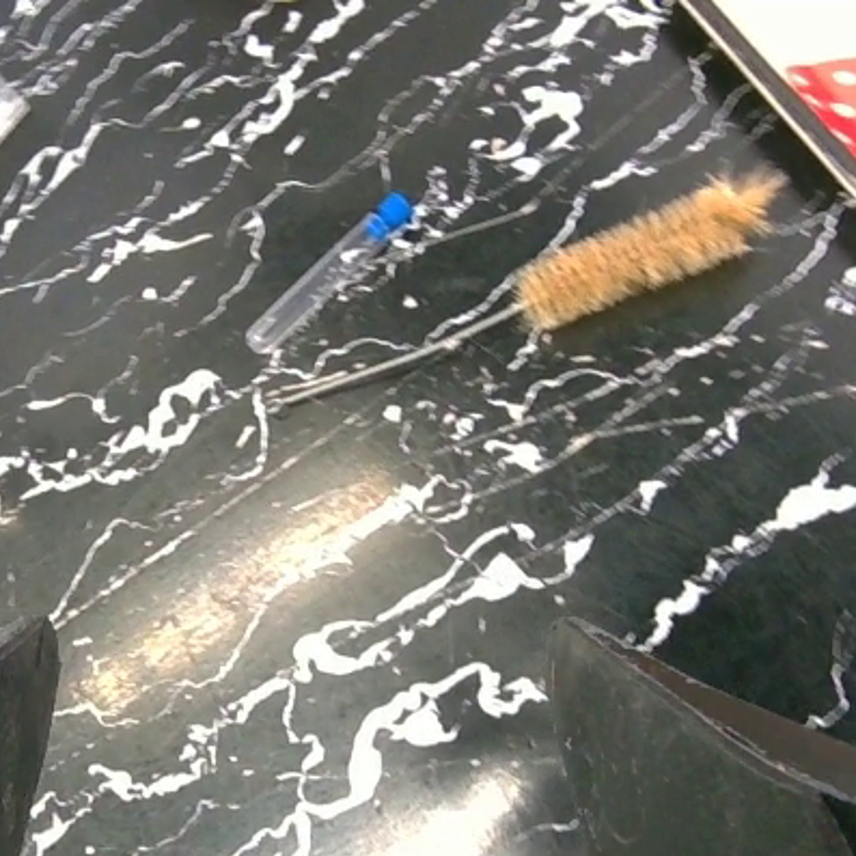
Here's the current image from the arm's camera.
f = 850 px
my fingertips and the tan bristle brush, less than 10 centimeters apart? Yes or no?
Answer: No
